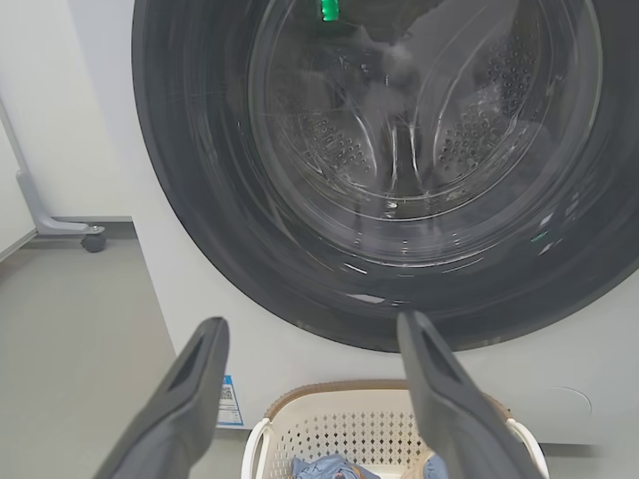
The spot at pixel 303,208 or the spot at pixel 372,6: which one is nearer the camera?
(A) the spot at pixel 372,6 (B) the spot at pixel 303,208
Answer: (A) the spot at pixel 372,6
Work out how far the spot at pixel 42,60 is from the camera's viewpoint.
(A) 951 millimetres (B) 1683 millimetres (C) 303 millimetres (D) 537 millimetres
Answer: (A) 951 millimetres
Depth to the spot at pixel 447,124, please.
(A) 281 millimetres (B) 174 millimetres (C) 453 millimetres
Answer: (C) 453 millimetres
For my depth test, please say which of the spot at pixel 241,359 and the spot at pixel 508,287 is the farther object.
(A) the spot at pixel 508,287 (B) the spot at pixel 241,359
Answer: (B) the spot at pixel 241,359
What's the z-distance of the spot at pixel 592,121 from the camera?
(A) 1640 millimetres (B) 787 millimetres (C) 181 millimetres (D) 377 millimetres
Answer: (D) 377 millimetres
